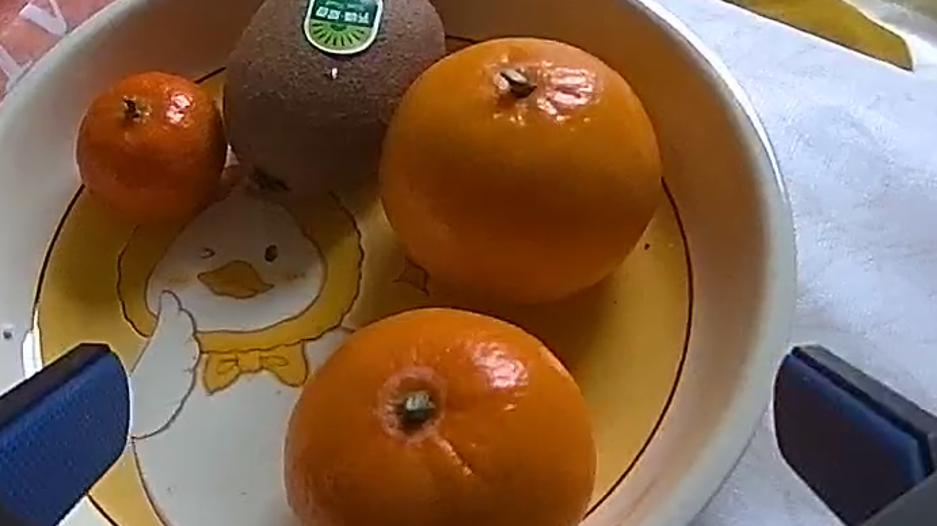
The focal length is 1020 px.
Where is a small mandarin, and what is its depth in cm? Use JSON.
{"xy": [151, 147], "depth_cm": 24.0}
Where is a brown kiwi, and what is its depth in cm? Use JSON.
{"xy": [330, 77], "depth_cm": 23.9}
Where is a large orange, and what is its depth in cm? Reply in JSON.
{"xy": [521, 172], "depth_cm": 20.6}
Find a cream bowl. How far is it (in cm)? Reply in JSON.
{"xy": [757, 217], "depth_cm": 21.3}
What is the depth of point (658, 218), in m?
0.242
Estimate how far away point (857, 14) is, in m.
0.535
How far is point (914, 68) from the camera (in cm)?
50.6
